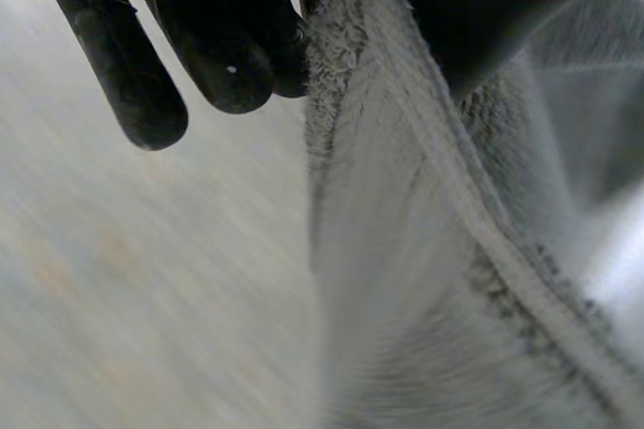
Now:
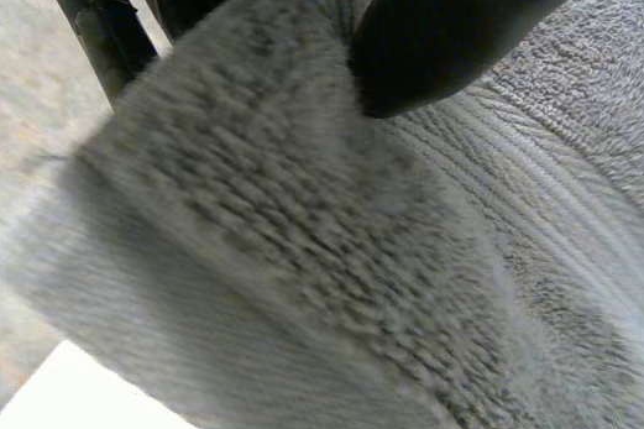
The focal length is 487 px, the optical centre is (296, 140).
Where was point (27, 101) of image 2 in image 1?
[243, 398]
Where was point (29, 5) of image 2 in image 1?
[252, 281]
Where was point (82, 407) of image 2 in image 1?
out of view
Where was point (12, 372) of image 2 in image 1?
out of view
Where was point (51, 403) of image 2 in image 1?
out of view
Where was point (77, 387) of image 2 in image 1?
out of view
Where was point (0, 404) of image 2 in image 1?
out of view
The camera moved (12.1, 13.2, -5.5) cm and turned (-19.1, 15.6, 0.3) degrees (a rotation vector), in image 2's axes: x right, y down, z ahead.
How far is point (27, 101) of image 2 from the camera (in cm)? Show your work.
Same point in image 1: (243, 398)
Lens distortion: small
With the camera's turn undone = (243, 398) rotated by (19.1, -15.6, -0.3) degrees = (115, 225)
Parallax in y = 225 - 101 = 124 px
Pixels from centre = 225 - 140 = 85 px
Depth = (focal length * move down - pixels from centre * move ahead) / parallax = (487 * 13.2 - 85 * (-5.5)) / 124 = (6428.4 - (-467.5)) / 124 = 6895.9 / 124 = 55.6 cm
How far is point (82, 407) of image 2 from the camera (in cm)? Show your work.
Same point in image 1: out of view, so can't triangulate
Depth ≈ 46.5 cm
